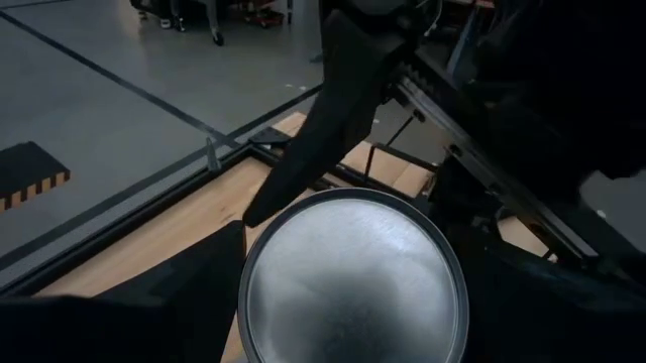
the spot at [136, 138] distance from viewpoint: 2.11 m
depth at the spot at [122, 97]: 2.47 m
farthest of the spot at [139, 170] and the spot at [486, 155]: the spot at [139, 170]
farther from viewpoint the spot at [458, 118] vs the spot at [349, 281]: the spot at [458, 118]
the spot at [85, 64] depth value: 2.83 m
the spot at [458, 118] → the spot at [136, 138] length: 2.37 m
